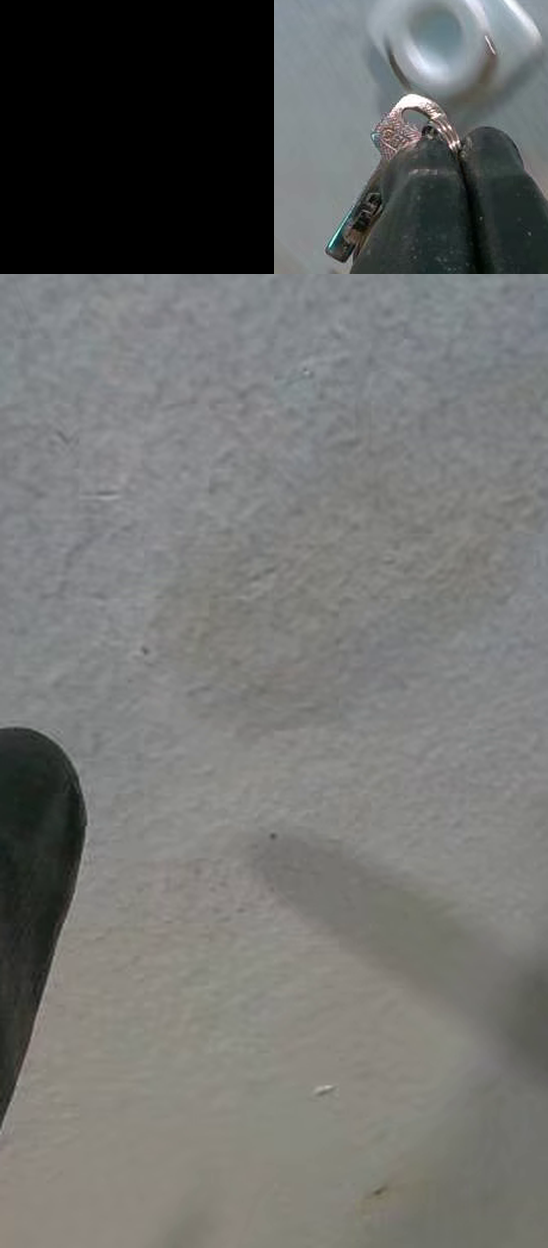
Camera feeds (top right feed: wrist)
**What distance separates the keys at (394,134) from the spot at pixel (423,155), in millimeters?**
30 mm

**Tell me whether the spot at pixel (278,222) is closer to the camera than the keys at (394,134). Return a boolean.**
false

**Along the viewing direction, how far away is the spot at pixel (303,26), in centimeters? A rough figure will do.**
17 cm

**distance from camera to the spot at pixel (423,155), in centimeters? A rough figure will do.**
9 cm

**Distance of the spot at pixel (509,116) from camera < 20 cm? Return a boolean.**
true

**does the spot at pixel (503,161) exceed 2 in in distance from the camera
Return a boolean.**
true

